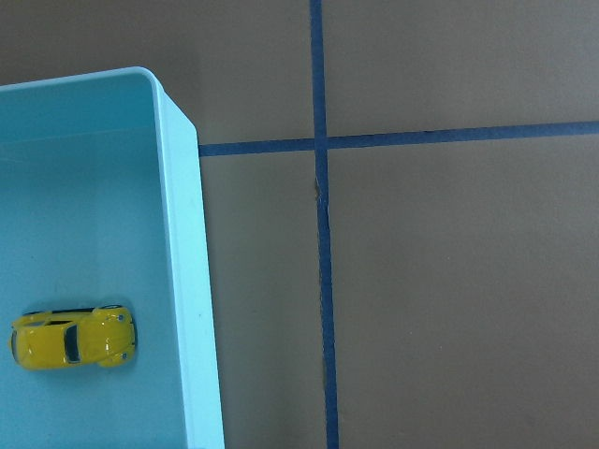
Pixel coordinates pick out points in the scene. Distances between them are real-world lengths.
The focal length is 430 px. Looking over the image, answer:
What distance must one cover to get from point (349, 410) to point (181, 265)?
192 mm

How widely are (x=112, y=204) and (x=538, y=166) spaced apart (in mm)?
358

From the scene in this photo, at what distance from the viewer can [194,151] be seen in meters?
0.36

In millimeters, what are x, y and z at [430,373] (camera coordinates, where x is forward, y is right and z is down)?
(357, 107, 124)

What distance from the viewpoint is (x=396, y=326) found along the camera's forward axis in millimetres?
360

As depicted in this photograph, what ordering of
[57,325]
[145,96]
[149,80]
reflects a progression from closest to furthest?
[149,80], [145,96], [57,325]

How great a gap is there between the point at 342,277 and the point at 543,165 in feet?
0.61

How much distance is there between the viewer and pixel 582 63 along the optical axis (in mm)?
348

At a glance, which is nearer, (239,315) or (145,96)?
(145,96)

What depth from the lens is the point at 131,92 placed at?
0.971ft

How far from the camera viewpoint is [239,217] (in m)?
0.37

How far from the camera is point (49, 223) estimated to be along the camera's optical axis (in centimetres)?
38.1

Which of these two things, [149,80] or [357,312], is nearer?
[149,80]

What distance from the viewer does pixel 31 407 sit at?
383 millimetres

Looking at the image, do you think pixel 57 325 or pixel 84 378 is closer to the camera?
pixel 57 325

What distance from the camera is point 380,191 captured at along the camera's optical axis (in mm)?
361

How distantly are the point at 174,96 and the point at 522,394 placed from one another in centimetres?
38.3

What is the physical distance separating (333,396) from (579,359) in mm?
201

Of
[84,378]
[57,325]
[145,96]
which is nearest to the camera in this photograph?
[145,96]

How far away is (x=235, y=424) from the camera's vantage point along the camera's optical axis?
37.0 centimetres

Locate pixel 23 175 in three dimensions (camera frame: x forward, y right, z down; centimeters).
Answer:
(38.3, -24.6, -4.2)

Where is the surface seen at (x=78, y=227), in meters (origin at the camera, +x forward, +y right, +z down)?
(0.379, -0.195, 0.004)

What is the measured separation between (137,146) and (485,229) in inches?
11.86
